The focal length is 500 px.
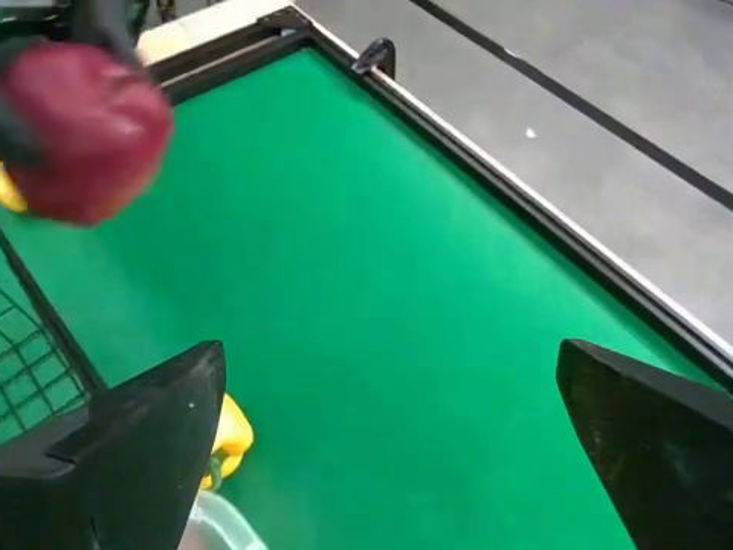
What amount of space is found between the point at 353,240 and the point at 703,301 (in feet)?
4.49

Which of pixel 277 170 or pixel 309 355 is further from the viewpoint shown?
pixel 277 170

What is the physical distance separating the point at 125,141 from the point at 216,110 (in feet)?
1.60

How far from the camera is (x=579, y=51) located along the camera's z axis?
215.4cm

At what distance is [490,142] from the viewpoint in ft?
5.96

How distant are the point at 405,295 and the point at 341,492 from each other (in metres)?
0.19

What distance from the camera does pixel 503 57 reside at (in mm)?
2125

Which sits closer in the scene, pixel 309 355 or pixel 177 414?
pixel 177 414

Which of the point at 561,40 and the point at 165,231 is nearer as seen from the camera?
the point at 165,231

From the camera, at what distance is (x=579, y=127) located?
187.2 cm

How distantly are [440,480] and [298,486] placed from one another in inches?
4.42

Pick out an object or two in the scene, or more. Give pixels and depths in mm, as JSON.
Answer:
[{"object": "apple", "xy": [87, 126], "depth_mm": 182}]

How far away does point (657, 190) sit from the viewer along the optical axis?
66.79 inches

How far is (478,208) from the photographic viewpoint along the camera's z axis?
55.0cm

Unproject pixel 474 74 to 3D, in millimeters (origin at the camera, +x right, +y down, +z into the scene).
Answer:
(443, -828, 2054)

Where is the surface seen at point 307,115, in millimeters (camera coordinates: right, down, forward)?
(-76, -205, 636)

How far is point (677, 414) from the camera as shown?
7.5 centimetres

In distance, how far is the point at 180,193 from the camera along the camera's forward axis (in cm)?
55.9
